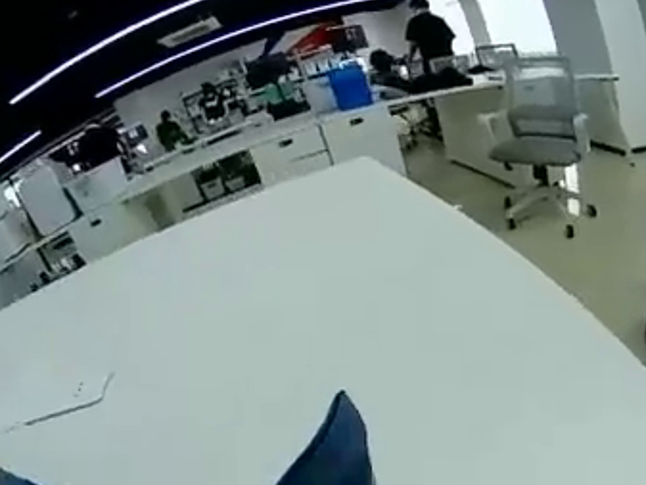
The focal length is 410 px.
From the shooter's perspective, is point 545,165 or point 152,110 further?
point 152,110

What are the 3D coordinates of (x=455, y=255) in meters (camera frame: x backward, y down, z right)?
(-0.430, 0.010, 0.146)

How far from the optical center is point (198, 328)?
443 millimetres

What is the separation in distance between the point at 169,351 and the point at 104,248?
1995 mm

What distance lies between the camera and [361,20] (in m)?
5.873

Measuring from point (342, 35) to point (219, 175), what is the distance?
2.538 metres

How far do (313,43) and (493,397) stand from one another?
657.5 centimetres

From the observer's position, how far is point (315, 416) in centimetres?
27.2

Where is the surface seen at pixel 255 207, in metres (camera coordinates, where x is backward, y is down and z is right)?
(-0.851, -0.075, -0.139)

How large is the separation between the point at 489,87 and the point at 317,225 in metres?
2.291

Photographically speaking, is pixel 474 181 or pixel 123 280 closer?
pixel 123 280

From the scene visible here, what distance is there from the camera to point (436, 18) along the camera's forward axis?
397.2 centimetres

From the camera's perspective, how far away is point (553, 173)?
234.7cm

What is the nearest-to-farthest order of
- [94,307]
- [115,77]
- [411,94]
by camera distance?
1. [94,307]
2. [411,94]
3. [115,77]

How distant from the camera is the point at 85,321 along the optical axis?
0.588m

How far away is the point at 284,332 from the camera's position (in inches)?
15.20

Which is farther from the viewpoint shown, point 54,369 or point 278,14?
point 278,14

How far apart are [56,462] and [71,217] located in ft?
7.261

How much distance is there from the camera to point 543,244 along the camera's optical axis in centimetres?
183.8

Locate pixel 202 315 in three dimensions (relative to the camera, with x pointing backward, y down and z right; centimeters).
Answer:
(-47.2, 8.7, -14.7)

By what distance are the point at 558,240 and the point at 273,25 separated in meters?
5.775

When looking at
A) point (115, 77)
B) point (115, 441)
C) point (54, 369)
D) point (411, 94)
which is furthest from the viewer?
point (115, 77)

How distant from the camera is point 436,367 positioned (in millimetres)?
285
